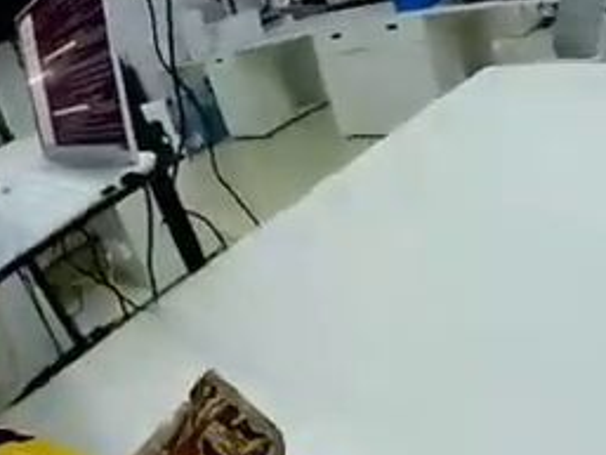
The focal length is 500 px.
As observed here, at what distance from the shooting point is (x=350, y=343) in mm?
367

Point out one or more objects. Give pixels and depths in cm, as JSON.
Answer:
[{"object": "crinkled packet", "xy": [206, 432], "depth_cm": 13.1}, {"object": "monitor", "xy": [76, 60], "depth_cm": 51.9}]

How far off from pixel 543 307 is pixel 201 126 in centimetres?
375.9

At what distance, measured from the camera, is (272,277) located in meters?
0.489

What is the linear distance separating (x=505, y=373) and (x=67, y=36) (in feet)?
1.876

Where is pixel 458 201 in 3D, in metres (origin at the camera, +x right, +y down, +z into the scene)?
(0.165, -0.028, 0.513)

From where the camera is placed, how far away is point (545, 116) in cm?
66.1

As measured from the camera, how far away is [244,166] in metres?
3.291

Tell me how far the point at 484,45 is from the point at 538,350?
9.478 ft

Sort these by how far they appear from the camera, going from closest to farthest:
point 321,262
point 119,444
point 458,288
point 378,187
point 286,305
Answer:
point 119,444 → point 458,288 → point 286,305 → point 321,262 → point 378,187

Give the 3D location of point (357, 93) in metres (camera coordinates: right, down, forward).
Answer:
(0.328, -0.801, 2.893)

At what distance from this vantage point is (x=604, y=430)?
22.7 centimetres

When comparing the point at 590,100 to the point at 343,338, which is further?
the point at 590,100

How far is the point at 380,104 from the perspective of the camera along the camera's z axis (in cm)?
282.5

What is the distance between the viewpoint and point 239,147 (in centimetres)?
375.7

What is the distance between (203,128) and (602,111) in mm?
3516

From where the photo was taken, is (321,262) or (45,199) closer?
(321,262)

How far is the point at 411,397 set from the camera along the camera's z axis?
30.1 cm
